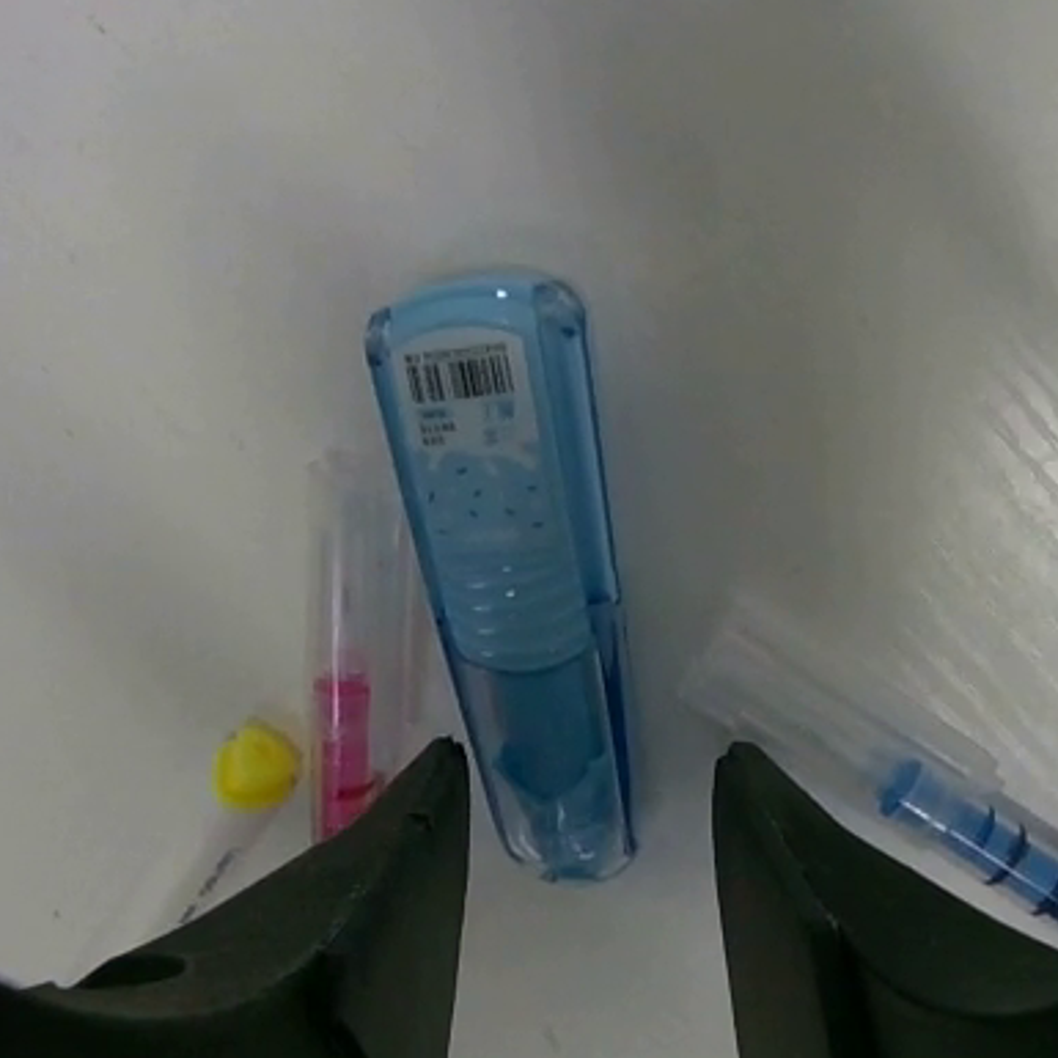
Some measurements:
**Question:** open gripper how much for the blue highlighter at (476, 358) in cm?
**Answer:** 2.4 cm

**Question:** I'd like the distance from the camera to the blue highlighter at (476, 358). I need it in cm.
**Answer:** 12.6 cm

